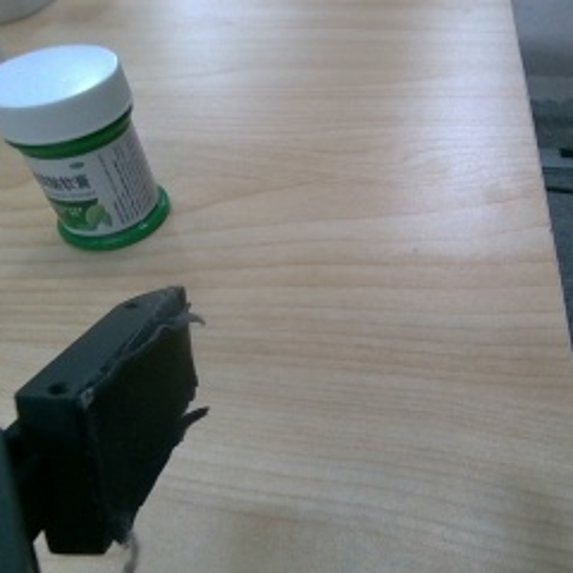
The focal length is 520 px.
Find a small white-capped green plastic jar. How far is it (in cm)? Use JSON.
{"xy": [56, 91], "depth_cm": 14.3}
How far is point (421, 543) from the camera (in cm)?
10.9
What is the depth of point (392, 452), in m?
0.123
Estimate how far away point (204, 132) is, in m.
0.227
